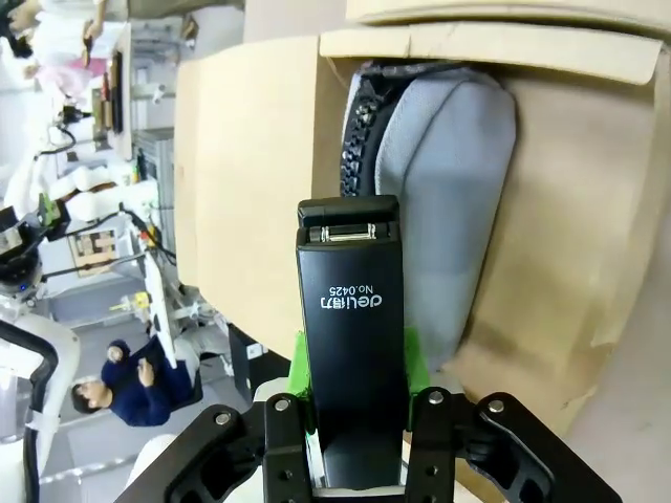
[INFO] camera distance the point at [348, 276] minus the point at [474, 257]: -4.6 inches
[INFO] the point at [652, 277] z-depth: 6.0 inches
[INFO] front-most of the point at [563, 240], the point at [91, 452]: the point at [563, 240]
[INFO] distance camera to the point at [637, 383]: 6.5 inches
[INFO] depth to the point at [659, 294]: 5.9 inches
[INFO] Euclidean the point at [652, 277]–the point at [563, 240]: 2.3 inches
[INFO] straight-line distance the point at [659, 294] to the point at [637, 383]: 2.2 inches
